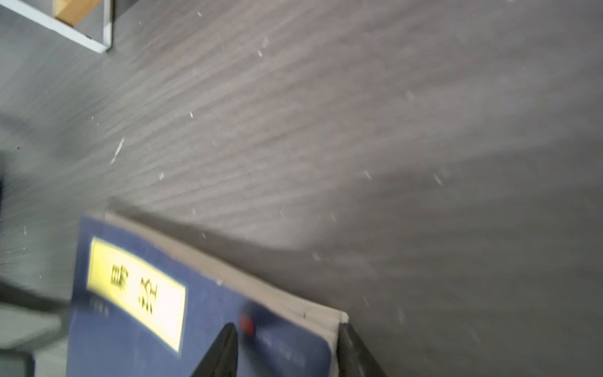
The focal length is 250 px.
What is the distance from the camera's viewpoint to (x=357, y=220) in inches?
3.97

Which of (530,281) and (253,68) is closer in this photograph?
(530,281)

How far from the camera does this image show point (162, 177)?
0.515ft

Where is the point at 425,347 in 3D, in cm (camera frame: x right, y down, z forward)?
(4.2, 5.1, 8.6)

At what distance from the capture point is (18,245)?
0.256 meters

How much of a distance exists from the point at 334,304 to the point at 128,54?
229mm

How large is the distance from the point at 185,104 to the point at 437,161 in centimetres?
14.4

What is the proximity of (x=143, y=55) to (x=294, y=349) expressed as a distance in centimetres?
21.1

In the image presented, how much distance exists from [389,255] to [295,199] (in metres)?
0.045

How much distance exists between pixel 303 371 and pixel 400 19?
132mm

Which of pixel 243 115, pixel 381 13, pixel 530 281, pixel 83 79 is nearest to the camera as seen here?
pixel 530 281

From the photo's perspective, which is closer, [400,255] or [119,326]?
[400,255]

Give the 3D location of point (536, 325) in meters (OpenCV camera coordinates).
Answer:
(0.067, 0.037, 0.074)

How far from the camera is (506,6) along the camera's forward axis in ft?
0.285

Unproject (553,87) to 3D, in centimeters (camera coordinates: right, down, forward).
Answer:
(7.4, -2.8, 7.9)

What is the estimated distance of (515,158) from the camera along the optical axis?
8.1 centimetres

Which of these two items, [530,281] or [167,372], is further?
[167,372]

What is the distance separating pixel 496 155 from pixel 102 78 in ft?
0.910

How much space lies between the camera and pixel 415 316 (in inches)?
3.47

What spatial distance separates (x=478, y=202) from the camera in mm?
84

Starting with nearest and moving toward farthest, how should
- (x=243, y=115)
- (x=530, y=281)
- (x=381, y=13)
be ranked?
(x=530, y=281) < (x=381, y=13) < (x=243, y=115)

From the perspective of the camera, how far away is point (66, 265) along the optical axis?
0.203 metres

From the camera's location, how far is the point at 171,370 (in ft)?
0.384
